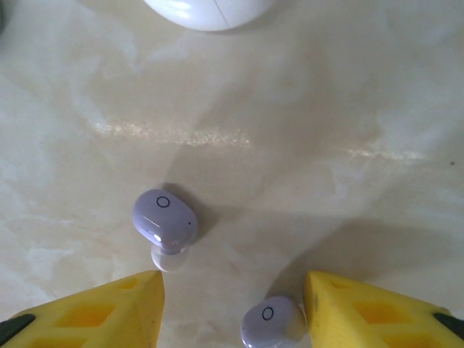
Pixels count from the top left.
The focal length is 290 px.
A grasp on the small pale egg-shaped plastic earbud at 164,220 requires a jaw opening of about 1.5 centimeters.
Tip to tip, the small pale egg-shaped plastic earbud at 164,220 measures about 2.1 centimeters.
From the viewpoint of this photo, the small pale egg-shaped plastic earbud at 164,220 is 8.5 centimeters away.
